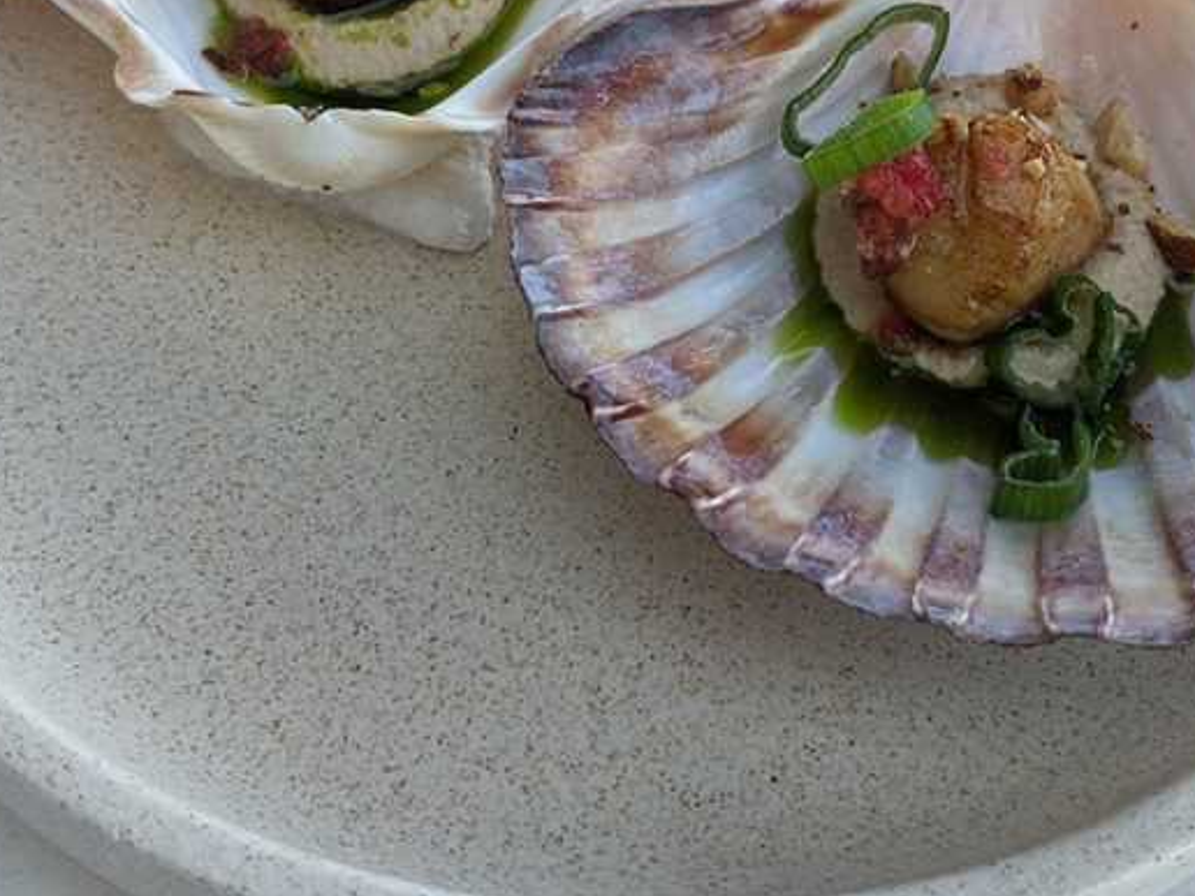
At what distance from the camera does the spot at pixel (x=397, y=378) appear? 355 mm.
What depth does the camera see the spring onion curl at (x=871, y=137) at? 341 mm.
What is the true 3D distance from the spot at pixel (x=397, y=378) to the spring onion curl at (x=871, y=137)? 59 mm.
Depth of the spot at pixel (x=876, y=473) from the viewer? 334 mm.
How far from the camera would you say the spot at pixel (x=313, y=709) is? 327 mm.
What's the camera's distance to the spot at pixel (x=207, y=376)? 354 mm.
